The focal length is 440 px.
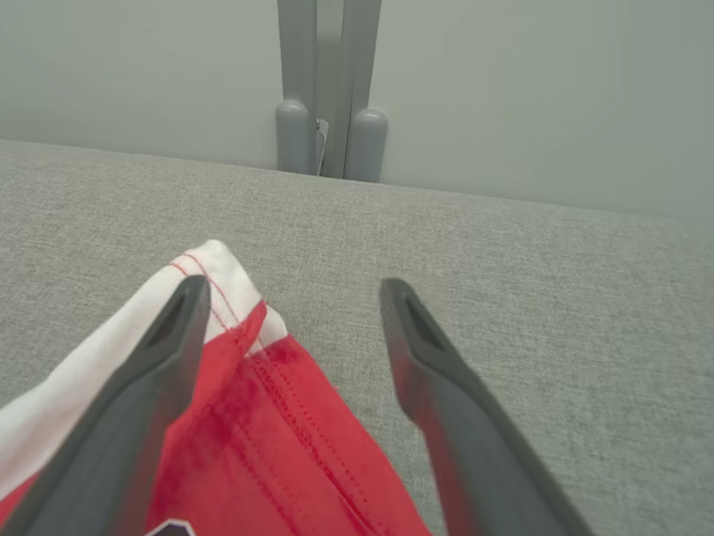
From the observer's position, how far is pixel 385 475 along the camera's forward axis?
0.135 metres

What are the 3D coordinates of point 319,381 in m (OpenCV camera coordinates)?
(-0.013, 0.038, 0.149)

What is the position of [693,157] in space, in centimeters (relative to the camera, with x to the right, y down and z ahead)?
(34.6, -11.5, 51.0)

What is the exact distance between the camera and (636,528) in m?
0.142

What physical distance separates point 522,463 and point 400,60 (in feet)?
1.441

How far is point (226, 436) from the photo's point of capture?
0.437 feet

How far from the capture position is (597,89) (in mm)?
455

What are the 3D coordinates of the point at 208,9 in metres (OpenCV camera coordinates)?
(-0.145, -0.257, 0.408)

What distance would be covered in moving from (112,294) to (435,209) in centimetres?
15.5

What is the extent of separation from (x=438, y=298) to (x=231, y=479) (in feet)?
0.342

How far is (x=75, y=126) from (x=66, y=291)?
1.598ft

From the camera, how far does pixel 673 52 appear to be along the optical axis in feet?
1.391

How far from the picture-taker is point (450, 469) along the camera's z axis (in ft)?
0.240

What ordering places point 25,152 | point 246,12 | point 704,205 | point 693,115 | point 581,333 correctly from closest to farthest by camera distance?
1. point 581,333
2. point 25,152
3. point 246,12
4. point 693,115
5. point 704,205

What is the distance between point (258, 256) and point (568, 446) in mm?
130

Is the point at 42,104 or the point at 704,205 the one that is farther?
the point at 704,205

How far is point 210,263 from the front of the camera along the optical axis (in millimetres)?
138

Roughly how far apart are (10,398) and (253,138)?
1.462ft

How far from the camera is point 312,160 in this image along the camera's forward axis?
1.787ft

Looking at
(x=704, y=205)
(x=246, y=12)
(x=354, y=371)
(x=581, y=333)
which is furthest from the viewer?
(x=704, y=205)

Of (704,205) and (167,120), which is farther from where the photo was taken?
(704,205)

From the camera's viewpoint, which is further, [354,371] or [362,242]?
[362,242]

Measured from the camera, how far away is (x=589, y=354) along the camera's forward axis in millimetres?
179
